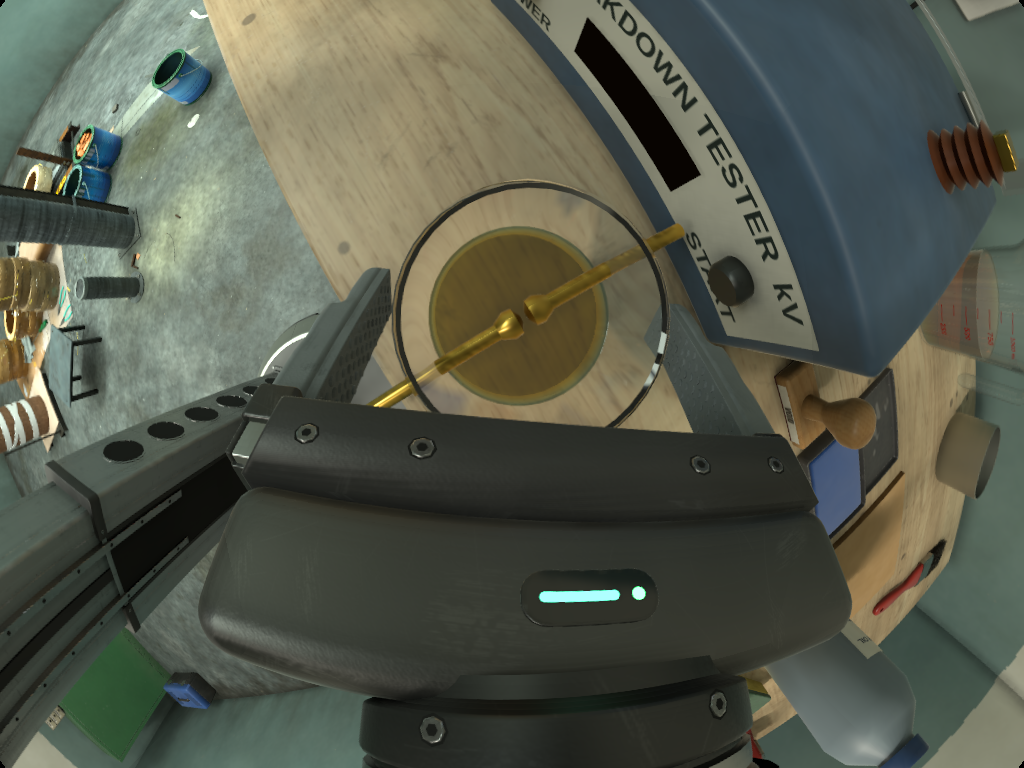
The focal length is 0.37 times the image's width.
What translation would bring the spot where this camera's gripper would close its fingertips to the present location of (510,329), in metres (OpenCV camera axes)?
(-0.008, 0.010, 0.004)

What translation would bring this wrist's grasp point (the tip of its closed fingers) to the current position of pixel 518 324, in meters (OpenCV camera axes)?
(-0.005, 0.008, 0.004)

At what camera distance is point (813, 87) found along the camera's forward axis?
6.7cm

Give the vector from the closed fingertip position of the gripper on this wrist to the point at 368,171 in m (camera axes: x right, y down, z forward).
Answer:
(-0.088, -0.087, 0.033)

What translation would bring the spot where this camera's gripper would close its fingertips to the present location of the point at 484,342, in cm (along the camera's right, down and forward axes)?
(-1.8, 1.5, 0.7)

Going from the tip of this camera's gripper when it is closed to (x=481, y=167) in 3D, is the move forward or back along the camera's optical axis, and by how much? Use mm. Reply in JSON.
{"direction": "forward", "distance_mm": 38}

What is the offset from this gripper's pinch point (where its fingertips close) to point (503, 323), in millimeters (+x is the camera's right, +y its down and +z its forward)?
(-11, 8, 4)

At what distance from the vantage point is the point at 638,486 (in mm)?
60

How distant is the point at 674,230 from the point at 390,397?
0.145m

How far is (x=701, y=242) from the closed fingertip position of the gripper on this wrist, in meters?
0.086

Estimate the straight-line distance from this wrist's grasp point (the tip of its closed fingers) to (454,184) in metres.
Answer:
0.094

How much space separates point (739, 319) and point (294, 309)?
1194mm

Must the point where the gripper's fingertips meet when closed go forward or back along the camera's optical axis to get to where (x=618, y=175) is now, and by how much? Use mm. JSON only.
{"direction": "forward", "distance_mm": 43}

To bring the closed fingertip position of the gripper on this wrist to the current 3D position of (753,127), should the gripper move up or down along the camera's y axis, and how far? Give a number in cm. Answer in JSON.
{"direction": "up", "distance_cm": 4.8}

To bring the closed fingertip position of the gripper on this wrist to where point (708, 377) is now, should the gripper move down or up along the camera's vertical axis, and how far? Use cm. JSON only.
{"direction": "down", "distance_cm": 3.0}

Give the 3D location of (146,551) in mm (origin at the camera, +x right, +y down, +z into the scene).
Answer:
(-460, 211, 291)

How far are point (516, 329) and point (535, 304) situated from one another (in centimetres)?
1.3

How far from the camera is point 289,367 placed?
88 millimetres

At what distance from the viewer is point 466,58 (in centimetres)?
17.1

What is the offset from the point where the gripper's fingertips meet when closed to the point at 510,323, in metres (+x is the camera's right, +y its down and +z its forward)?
(-0.008, 0.008, 0.003)
